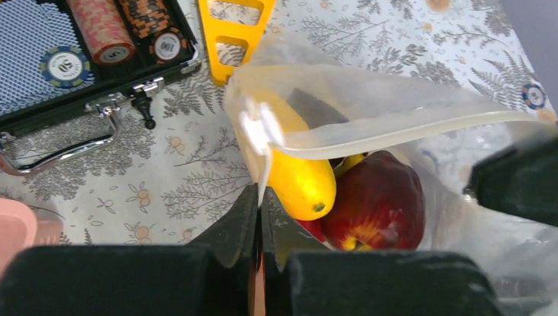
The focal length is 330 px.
Tell me how far into the scene point column 26, row 149 sits, measured from the camera. Measure in centimetres. Just the number. -> 29
How far is point column 508, row 63 from me, looking through this camera, in centimetres? Just the number. -> 48
Now determine: point column 82, row 52 or point column 377, row 18, which is farther from the camera? -> point column 377, row 18
Distance from point column 82, row 52 to point column 487, row 45, in centimetres? Just the number. -> 52
What is the depth value of point column 389, row 32, in centimetres? Just the number. -> 43
